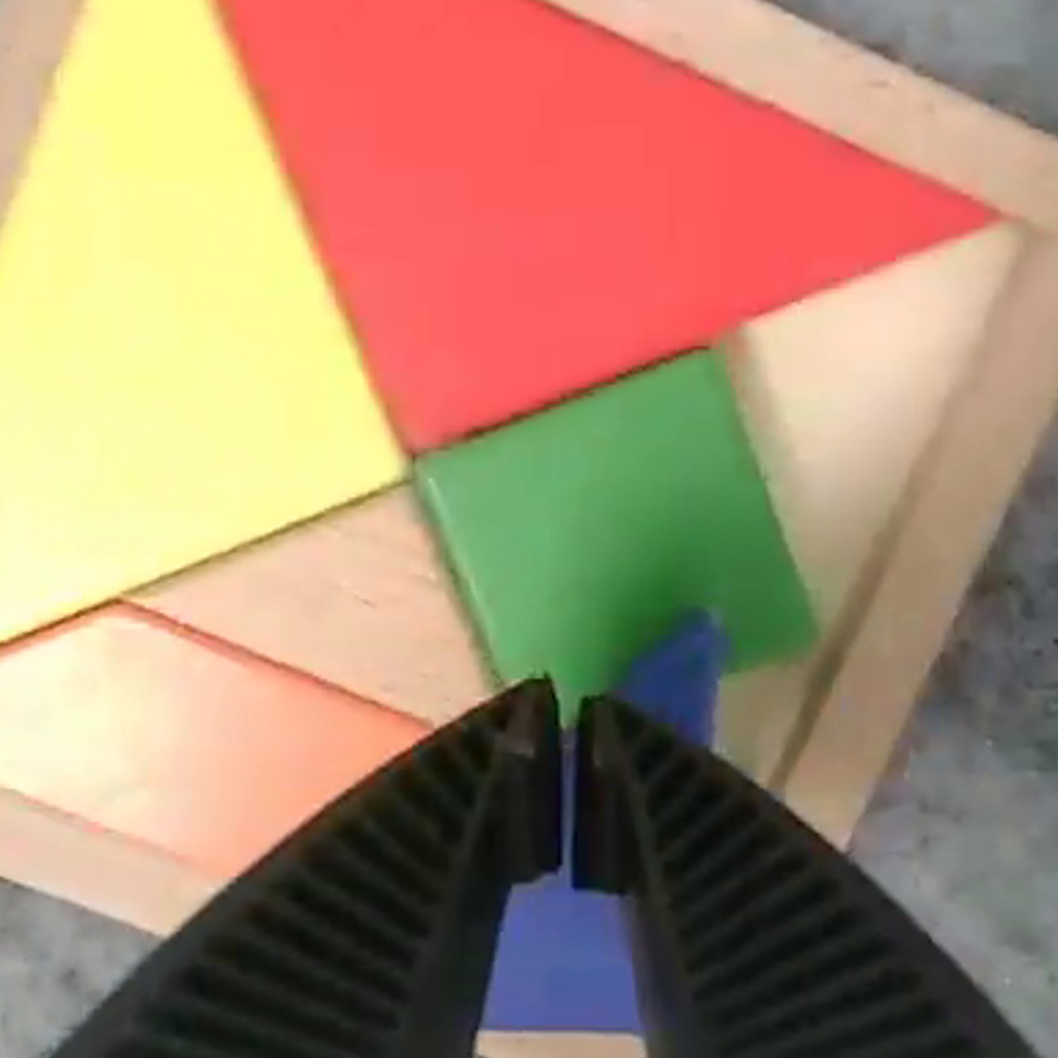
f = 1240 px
the green square seen at (611, 512) physical width ... 3.6cm
